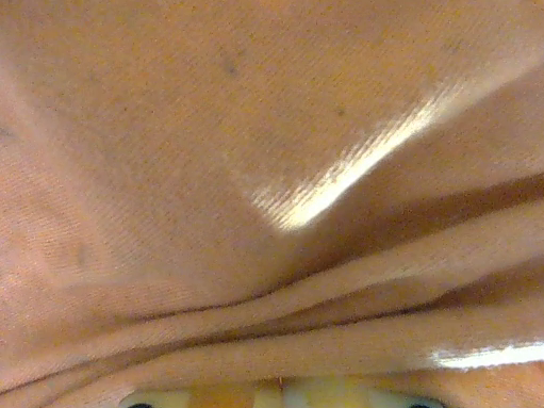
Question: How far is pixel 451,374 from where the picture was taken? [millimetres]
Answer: 68 millimeters

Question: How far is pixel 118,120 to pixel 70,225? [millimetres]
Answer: 23 millimeters

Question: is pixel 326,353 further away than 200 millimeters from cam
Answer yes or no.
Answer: no

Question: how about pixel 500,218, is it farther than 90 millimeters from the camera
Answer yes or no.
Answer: no

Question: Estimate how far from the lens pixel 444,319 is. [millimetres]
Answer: 68 millimeters

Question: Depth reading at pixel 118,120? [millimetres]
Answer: 64 millimeters

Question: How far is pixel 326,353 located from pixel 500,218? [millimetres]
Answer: 36 millimeters

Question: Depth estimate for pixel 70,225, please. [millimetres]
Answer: 74 millimeters

